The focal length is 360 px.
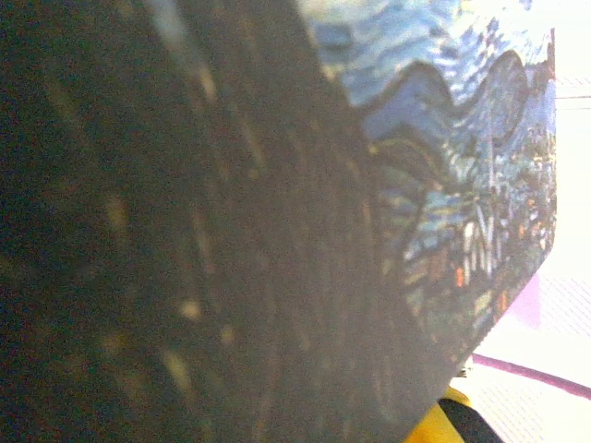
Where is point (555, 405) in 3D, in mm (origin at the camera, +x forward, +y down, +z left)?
(520, 265, -384)

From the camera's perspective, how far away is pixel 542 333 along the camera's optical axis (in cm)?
56.0

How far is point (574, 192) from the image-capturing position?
595mm

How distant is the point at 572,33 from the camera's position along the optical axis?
1.486ft

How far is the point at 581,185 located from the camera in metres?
0.595

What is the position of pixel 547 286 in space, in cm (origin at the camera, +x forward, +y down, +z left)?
(57.5, 10.2, -41.2)

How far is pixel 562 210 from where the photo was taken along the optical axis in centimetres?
59.4

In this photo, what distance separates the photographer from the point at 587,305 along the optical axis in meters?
0.550

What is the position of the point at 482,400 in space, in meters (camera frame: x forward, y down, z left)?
(0.552, 0.273, -0.296)

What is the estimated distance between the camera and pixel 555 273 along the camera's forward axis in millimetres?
575

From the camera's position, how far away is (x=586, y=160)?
23.65 inches

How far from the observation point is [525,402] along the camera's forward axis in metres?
0.531
